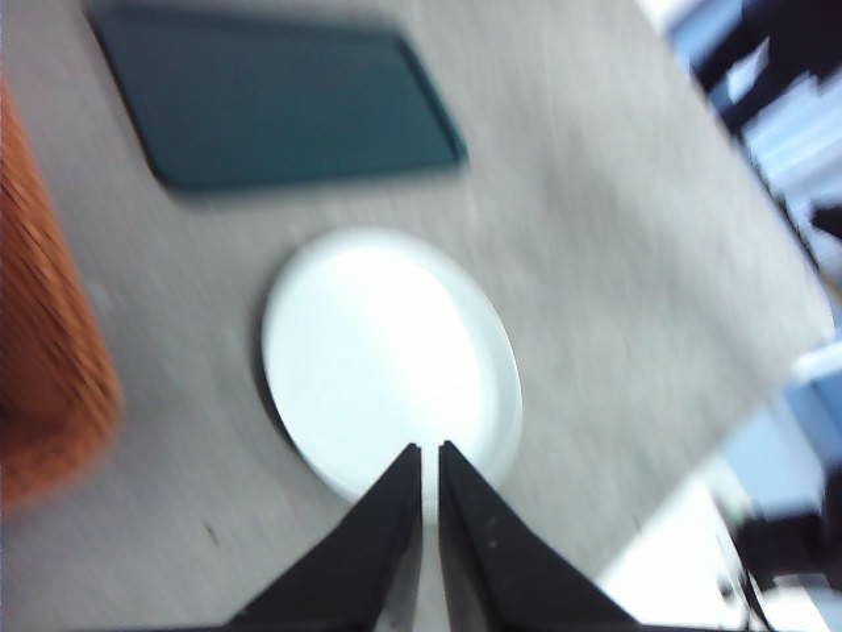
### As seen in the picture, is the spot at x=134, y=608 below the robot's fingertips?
yes

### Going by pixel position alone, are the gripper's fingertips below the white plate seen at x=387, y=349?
yes

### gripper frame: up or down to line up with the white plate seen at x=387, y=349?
down

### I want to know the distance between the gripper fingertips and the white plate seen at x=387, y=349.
about 273 mm

